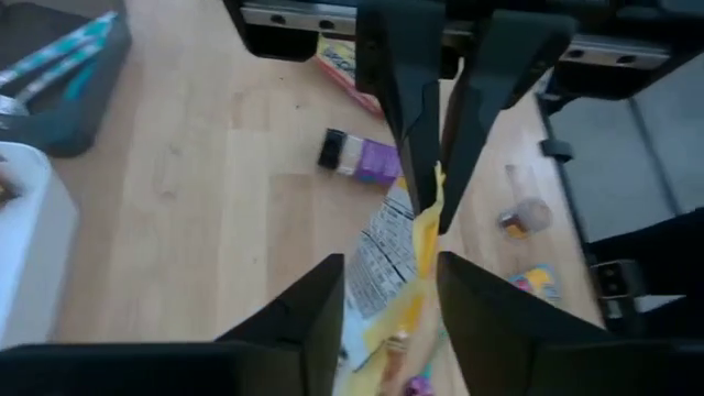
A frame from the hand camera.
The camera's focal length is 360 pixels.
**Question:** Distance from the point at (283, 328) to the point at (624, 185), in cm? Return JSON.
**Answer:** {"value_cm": 231}

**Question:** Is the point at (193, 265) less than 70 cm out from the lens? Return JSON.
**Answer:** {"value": true}

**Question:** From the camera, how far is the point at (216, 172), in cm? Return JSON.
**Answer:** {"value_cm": 38}

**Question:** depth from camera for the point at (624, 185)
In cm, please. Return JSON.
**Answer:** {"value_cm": 186}

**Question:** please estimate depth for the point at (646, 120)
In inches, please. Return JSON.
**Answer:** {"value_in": 84}

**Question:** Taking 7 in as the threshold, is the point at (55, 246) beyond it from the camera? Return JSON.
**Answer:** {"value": true}

